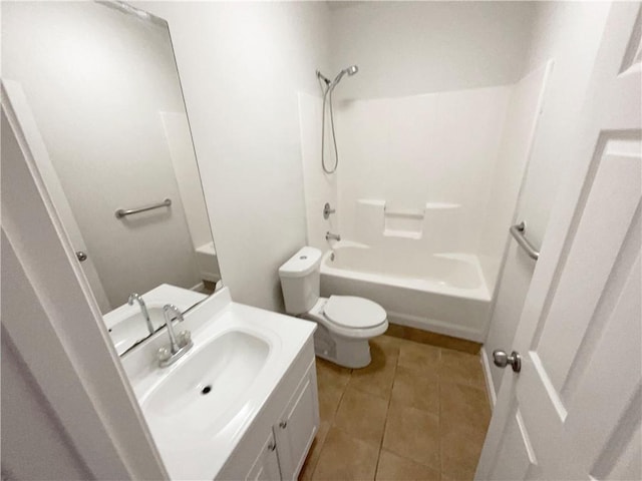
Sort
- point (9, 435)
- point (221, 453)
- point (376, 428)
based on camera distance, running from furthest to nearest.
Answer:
point (376, 428) → point (221, 453) → point (9, 435)

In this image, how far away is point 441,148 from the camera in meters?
2.18

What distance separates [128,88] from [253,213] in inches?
27.1

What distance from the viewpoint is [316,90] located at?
1925 millimetres

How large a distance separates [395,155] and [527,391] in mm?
2042

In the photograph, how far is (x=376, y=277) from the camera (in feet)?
6.82

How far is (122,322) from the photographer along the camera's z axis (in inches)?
33.1

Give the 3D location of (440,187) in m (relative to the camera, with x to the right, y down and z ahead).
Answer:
(1.06, -0.47, 2.28)

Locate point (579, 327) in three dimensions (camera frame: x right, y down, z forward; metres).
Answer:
(0.48, 0.16, 0.48)

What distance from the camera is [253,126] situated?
4.21 ft

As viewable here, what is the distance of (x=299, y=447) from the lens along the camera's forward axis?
1114 mm

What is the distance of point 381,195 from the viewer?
8.23 feet

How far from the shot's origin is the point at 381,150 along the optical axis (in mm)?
2361

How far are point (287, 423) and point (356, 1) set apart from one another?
2.67m

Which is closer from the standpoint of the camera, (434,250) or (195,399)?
(195,399)

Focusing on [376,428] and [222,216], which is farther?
[376,428]

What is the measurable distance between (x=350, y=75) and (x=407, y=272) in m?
1.83

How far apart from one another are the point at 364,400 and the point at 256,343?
933 mm

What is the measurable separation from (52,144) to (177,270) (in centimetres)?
51

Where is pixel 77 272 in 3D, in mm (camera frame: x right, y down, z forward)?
(-256, 33, 271)

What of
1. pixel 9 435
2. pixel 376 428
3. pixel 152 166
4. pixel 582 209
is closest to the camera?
pixel 9 435

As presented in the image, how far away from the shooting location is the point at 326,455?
4.26 feet

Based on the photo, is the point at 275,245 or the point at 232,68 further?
the point at 275,245
